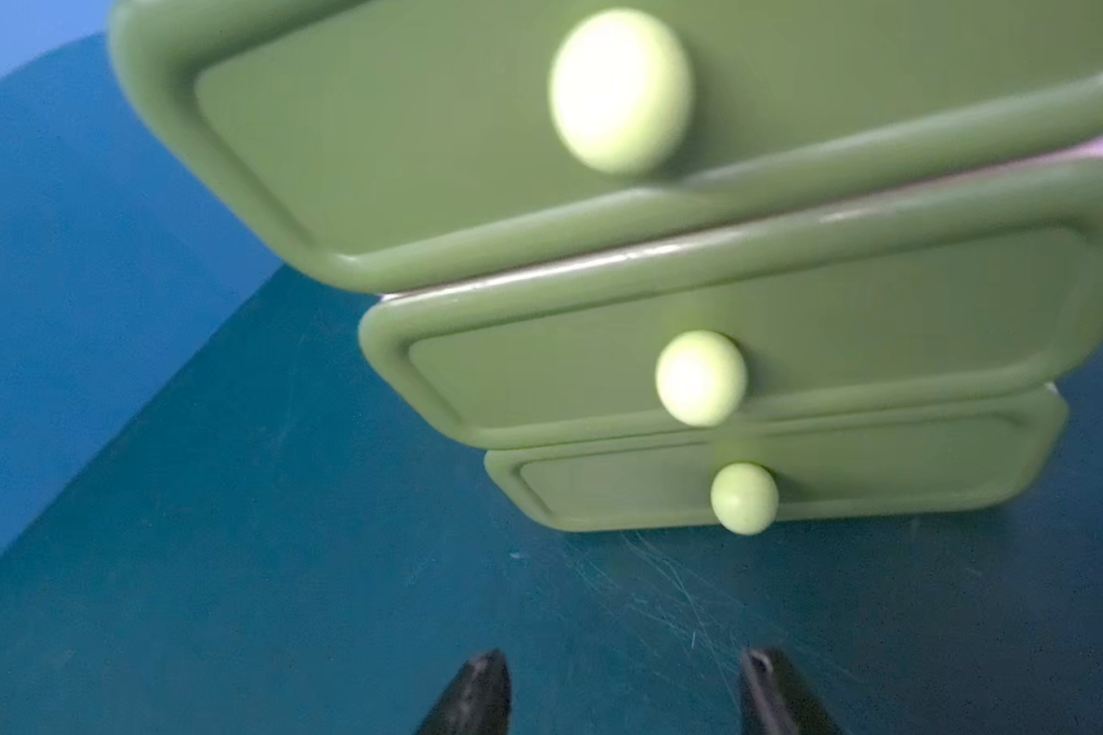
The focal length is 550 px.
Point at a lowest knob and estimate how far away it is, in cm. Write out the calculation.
Position in the image: (744, 496)
Opposite edges: (740, 534), (749, 463)
Size in the image = √((749 - 740)² + (534 - 463)²) = 72 px
True size ≈ 2.4 cm
Distance from the camera = focal length · true size / size in the image = 550 · 2.4 / 72 = 18.3 cm
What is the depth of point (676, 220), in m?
0.116
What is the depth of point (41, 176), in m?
0.413
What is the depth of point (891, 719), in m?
0.182
